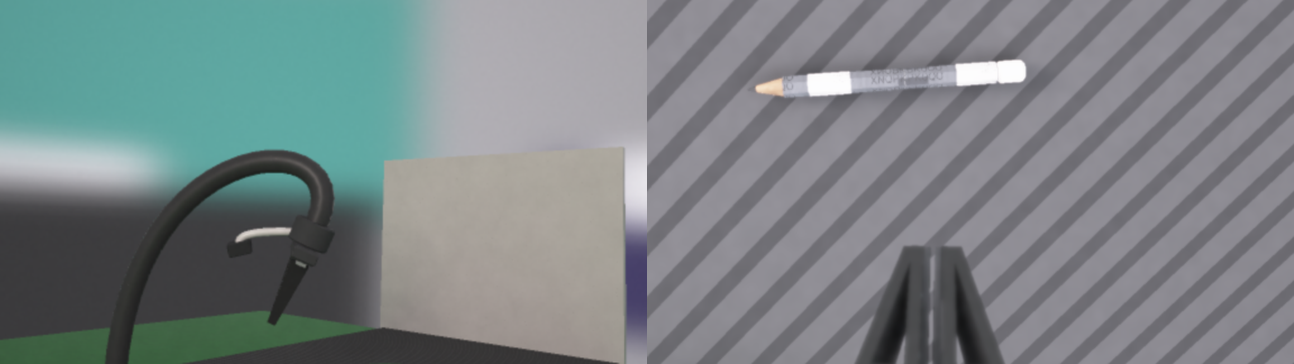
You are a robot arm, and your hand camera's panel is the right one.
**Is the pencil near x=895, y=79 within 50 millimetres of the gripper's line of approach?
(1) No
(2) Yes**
(2) Yes

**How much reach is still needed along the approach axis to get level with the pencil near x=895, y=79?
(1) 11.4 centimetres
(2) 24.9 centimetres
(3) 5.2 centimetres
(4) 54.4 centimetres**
(1) 11.4 centimetres

